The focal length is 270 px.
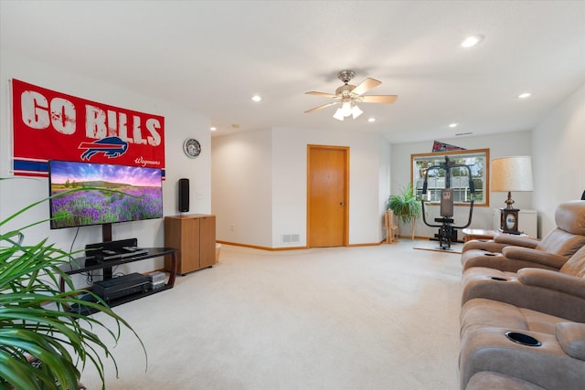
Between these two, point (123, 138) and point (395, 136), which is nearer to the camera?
point (123, 138)

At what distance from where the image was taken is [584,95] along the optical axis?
311cm

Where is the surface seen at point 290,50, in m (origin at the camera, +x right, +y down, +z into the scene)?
(-0.02, -1.28, 2.43)

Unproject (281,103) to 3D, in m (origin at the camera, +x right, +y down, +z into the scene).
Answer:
(-0.15, -1.29, 3.86)

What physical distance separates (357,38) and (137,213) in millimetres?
2964

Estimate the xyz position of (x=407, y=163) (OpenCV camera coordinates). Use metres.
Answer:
(2.90, -0.78, 6.91)

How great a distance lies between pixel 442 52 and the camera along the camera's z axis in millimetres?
2449

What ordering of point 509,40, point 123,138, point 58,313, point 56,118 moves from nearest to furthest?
point 58,313 → point 509,40 → point 56,118 → point 123,138

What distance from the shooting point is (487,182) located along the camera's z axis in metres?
6.05

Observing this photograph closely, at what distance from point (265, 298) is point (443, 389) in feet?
5.85

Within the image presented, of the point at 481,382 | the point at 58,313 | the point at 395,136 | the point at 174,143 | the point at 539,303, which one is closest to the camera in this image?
the point at 58,313

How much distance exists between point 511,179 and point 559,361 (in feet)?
10.1

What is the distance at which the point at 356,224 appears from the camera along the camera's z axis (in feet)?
18.8

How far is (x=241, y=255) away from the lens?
4875 mm

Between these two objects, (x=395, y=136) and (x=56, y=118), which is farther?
(x=395, y=136)

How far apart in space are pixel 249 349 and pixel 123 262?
1674 millimetres

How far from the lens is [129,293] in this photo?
290 cm

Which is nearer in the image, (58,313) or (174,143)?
(58,313)

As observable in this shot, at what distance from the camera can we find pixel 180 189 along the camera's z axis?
156 inches

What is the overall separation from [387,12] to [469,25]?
2.19ft

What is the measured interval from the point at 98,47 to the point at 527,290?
3.79 metres

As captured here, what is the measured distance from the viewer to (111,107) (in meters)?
3.24

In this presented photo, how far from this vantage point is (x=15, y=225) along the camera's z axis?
2.54m
